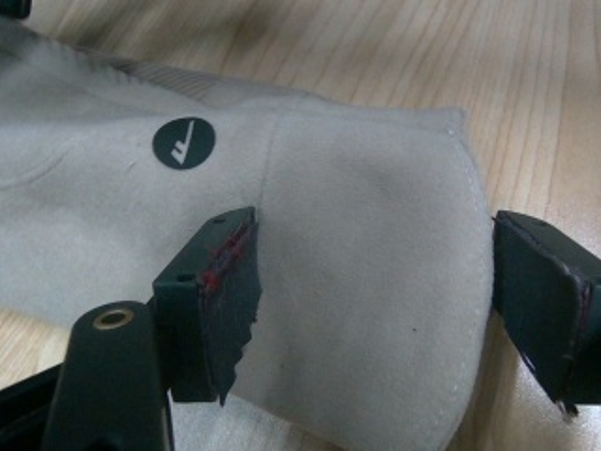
the spot at pixel 55,160 camera range (m): 0.123
the spot at pixel 12,136 camera range (m): 0.132
the spot at pixel 218,166 camera range (m): 0.109
the spot at pixel 493,17 camera range (m): 0.135
the spot at pixel 515,299 camera range (m): 0.079
the spot at pixel 201,250 camera range (m): 0.079
sensor-to-spot at pixel 312,277 distance (m): 0.096
